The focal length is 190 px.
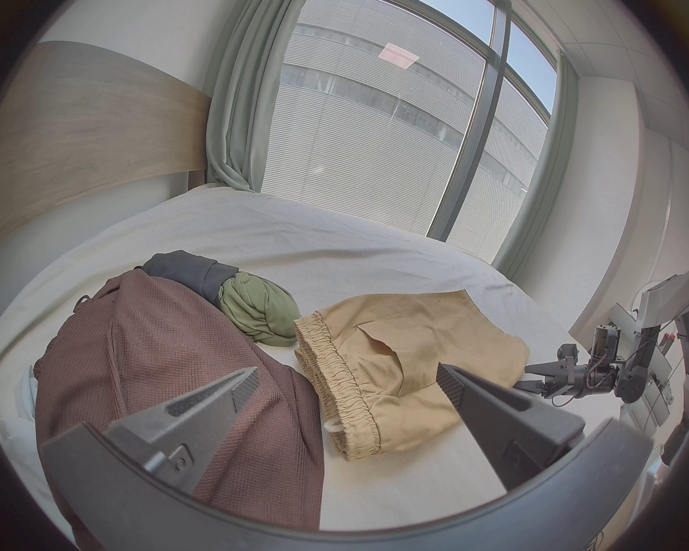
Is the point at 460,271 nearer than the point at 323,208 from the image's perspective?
Yes

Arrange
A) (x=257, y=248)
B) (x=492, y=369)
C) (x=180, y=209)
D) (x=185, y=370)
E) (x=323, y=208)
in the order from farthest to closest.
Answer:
1. (x=323, y=208)
2. (x=180, y=209)
3. (x=257, y=248)
4. (x=492, y=369)
5. (x=185, y=370)

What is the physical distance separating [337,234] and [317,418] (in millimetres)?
587

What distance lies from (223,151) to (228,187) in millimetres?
184

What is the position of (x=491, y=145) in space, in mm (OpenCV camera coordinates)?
(1091, -964, 1014)

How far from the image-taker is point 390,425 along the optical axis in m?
0.14

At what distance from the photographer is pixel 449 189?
124.7 centimetres

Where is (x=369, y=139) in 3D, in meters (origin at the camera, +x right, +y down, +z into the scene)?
(0.157, -0.845, 1.027)

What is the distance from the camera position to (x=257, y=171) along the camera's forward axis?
0.93 meters

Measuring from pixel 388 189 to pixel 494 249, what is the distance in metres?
1.15

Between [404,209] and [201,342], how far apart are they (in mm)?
1396

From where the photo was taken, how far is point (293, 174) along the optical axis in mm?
1059

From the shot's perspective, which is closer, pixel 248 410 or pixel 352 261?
pixel 248 410

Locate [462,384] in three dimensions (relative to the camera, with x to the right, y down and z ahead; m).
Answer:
(0.049, 0.046, 0.066)

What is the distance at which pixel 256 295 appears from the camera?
23.8cm

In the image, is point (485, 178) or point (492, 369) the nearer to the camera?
point (492, 369)

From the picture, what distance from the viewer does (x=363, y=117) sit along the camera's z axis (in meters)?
0.95

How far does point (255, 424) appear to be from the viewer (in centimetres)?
12.3

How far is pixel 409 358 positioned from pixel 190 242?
18.64 inches

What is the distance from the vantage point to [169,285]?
17.9 cm

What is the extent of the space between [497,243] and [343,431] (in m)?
1.95

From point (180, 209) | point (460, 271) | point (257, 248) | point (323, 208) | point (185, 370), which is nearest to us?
point (185, 370)

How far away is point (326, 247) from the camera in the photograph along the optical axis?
0.54 metres
